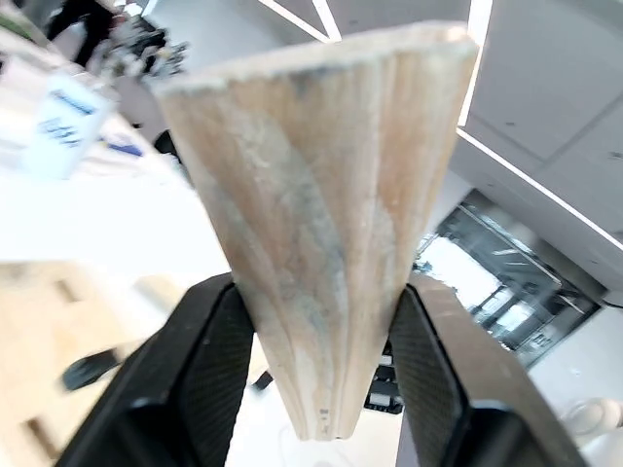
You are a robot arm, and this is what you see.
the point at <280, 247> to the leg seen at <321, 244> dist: 9 mm.
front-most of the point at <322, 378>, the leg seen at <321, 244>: The leg seen at <321, 244>.
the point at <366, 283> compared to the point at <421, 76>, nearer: The point at <421, 76>.
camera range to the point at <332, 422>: 121 mm.
